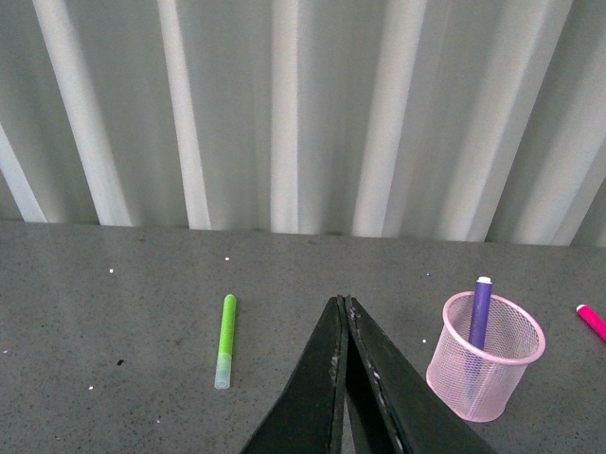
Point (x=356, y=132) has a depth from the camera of 598 mm.
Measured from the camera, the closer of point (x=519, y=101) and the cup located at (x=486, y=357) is the cup located at (x=486, y=357).
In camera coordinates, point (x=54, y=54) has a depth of 504 mm.
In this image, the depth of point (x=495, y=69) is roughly 530 mm.
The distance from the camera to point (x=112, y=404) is 371 mm.
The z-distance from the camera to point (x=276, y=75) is 533 mm.
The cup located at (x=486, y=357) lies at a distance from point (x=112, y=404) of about 356 mm.
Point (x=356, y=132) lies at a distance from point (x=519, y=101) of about 234 mm.
